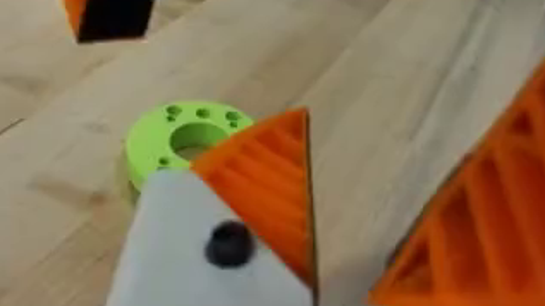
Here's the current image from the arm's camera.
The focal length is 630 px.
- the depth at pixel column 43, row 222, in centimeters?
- About 35.2 cm
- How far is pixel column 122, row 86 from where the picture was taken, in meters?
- About 0.447 m
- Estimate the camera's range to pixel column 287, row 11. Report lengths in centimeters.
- About 55.5 cm
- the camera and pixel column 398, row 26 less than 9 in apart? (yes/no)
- No
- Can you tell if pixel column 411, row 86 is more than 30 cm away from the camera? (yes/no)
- Yes
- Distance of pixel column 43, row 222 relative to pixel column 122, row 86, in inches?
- About 5.0 in
